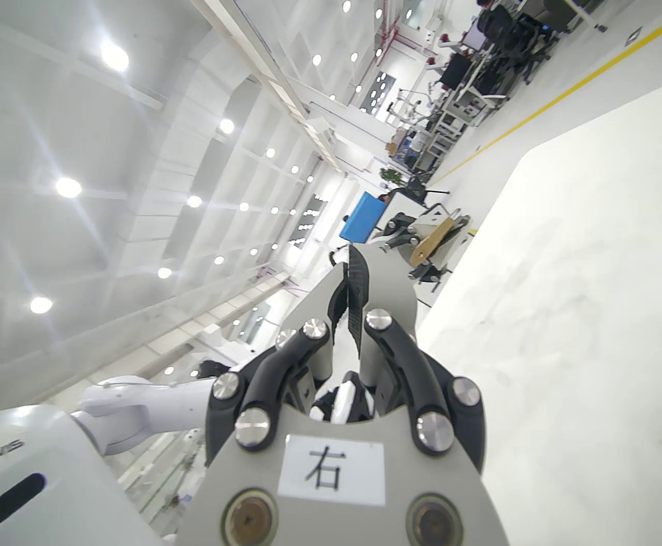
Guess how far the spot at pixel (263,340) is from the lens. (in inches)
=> around 249.6 inches
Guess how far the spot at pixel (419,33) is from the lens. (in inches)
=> around 227.2 inches
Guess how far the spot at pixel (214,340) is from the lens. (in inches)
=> around 199.2 inches
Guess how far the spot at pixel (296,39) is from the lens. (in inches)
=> around 144.3 inches
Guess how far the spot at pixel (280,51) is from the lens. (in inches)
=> around 139.9 inches
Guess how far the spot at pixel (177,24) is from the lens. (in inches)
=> around 90.8 inches
